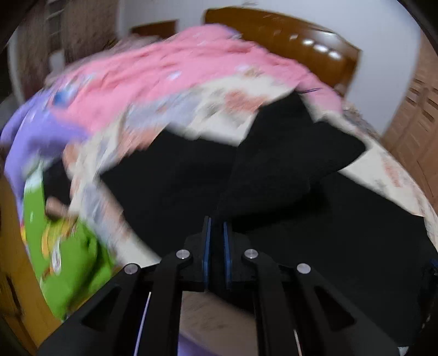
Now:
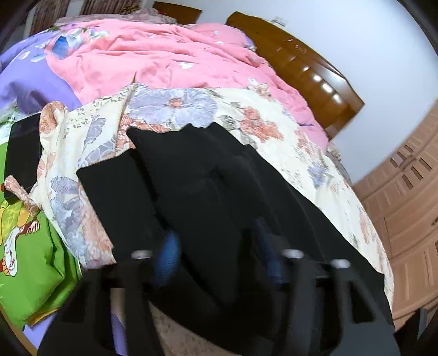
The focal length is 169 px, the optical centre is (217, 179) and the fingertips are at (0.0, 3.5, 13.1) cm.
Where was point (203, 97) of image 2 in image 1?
[184, 96]
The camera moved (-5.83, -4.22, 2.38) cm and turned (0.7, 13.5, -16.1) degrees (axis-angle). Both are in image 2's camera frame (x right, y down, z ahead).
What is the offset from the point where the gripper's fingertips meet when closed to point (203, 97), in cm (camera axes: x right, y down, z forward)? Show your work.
Same point in image 1: (184, 96)
Lens distortion: large, but it has little effect on this depth
With the camera's turn undone = (184, 96) rotated by (-0.7, -13.5, 16.1) degrees = (167, 82)
Shift in x = 167 - 203 = -36 px
Pixels from centre = 167 - 217 = -50 px
Depth = (focal length * move right - pixels from centre * move ahead) / shift = (169 * (-5.83) - (-50) * 2.38) / (-36) = (-985.27 - (-119)) / (-36) = -866.27 / (-36) = 24.1 cm
Right of the camera ~ -2.2 cm
Down from the camera ~ -12.8 cm
Offset = (right, down, depth) - fingertips = (-2.2, -12.8, 24.1) - (0.0, 3.5, 13.1) = (-2.2, -16.3, 11.0) cm
Between the fingers? no
